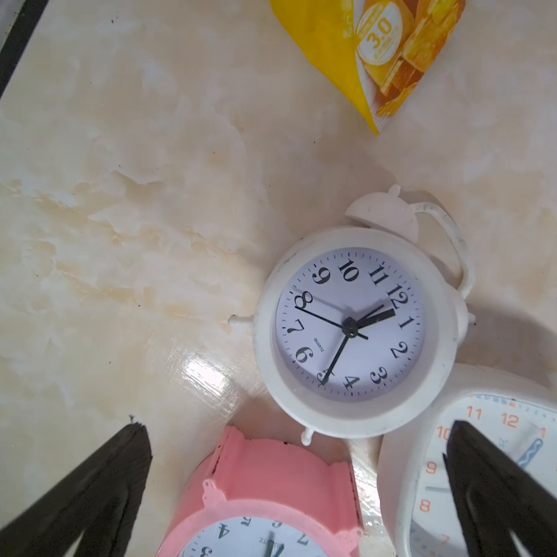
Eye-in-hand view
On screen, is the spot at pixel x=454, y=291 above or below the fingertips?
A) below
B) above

B

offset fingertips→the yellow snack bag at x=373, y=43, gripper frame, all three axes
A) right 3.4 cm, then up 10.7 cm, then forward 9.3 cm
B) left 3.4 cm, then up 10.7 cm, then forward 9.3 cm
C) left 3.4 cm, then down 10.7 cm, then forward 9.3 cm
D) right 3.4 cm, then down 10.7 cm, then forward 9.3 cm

A

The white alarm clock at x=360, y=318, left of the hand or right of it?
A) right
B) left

A

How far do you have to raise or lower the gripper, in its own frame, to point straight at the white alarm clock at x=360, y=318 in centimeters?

up 0.6 cm

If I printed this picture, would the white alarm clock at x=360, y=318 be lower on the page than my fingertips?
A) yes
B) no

B

